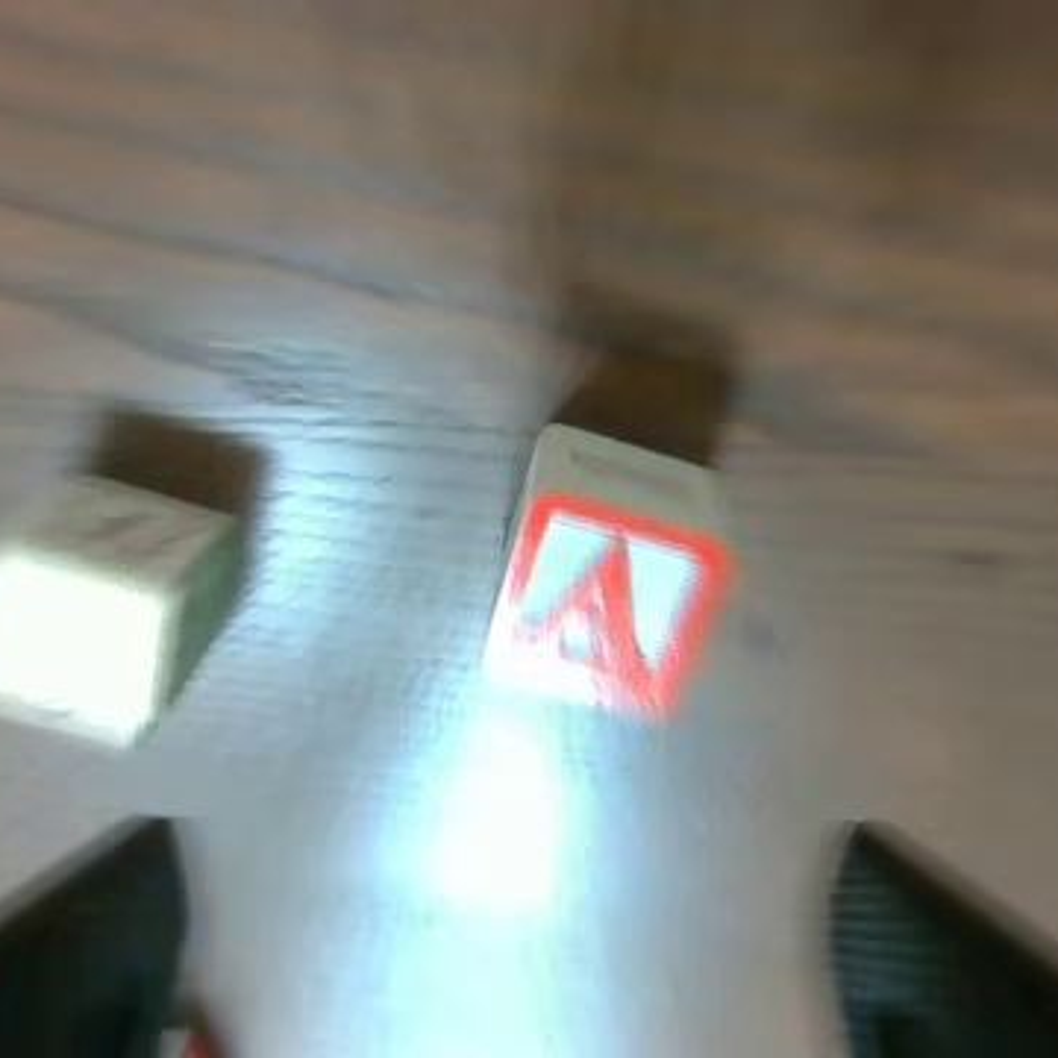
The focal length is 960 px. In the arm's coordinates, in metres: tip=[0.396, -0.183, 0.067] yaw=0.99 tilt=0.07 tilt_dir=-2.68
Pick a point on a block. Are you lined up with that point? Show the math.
Block: at (618, 571)
Going straight down, the gripper lands at: (513, 631)
Offset right in the image ~ 0.015 m
Offset up in the image ~ 0.010 m
Image right, in the arm's axes = (cos(yaw), sin(yaw)) = (cos(0.99), sin(0.99)) = (0.549, 0.836)
Image up, in the arm's axes = (-sin(yaw), cos(yaw)) = (-0.836, 0.549)
Move = offset right * image right + offset up * image up = 0.015 * (0.549, 0.836) + 0.010 * (-0.836, 0.549) = (0.000, 0.018) m
Target = tip + move = (0.396, -0.183) + (0.000, 0.018) = (0.396, -0.165) m
Distance to move = sqrt(0.000**2 + 0.018**2) = 0.018 m
Lined up (within 0.02 m)? 0.018 < 0.02, so yes
